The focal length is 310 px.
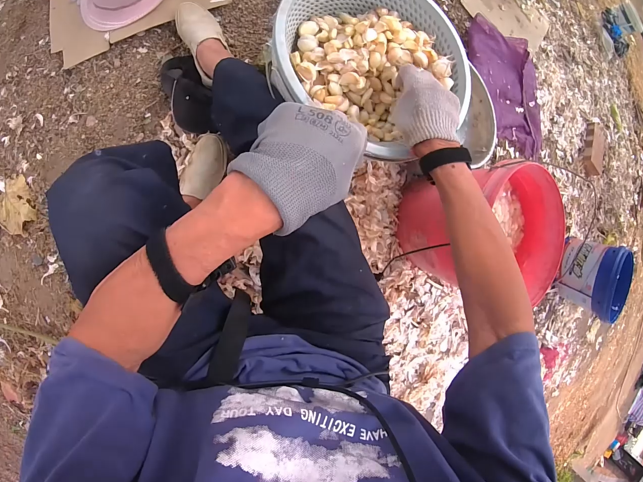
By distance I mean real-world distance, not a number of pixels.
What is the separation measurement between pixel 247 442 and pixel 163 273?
149 millimetres

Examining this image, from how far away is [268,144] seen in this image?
242 millimetres

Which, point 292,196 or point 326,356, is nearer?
point 292,196

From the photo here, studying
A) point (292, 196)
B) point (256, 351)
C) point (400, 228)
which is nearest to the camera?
point (292, 196)

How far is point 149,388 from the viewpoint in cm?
23.1

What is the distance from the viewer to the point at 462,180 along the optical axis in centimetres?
34.5

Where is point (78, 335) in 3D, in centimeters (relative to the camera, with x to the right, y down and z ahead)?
(-21.1, 8.7, 20.4)

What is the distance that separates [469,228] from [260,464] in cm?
31.3

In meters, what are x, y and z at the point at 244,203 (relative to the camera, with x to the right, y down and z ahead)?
(-0.057, -0.028, 0.226)

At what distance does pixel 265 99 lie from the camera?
0.457 meters

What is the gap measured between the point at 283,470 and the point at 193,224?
0.698ft

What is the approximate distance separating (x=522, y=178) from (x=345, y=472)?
707 mm

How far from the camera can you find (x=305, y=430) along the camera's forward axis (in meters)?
0.233

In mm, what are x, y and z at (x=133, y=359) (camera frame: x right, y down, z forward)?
(-164, 109, 226)

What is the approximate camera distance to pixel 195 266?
22.9cm

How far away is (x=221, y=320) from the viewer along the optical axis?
384 mm

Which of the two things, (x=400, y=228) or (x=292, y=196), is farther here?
(x=400, y=228)

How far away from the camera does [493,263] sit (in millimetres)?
301

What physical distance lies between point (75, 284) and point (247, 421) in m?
0.218

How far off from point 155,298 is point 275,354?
0.197 meters

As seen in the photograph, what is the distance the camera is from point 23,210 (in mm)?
559

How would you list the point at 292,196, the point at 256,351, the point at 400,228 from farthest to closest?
the point at 400,228
the point at 256,351
the point at 292,196
